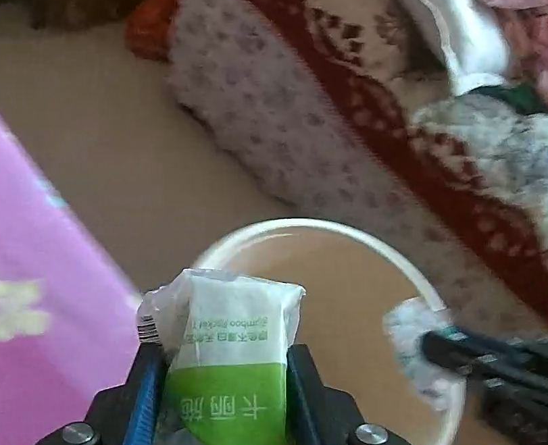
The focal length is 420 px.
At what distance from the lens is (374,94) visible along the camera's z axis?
0.586m

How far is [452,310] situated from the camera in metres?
0.662

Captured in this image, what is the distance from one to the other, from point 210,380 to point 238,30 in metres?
0.752

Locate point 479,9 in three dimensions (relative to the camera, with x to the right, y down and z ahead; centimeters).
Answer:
(35.8, -36.4, 58.1)

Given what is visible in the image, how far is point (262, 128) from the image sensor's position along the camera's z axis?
2.686 ft

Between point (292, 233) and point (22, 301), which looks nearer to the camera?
point (22, 301)

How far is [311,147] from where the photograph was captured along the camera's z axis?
0.738 meters

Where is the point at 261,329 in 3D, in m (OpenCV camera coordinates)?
(-0.003, 0.027, 0.104)

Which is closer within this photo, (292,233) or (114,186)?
(292,233)

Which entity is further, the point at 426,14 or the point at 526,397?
the point at 426,14

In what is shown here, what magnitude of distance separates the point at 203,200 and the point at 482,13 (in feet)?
2.181

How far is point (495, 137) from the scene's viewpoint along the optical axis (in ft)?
1.839

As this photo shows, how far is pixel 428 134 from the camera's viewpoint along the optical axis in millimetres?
563

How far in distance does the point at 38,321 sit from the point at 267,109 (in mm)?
659

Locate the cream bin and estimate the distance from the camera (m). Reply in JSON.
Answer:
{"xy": [363, 243], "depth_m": 0.407}

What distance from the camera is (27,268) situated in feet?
0.652

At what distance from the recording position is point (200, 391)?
0.095 m

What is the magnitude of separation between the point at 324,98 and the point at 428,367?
0.522 meters
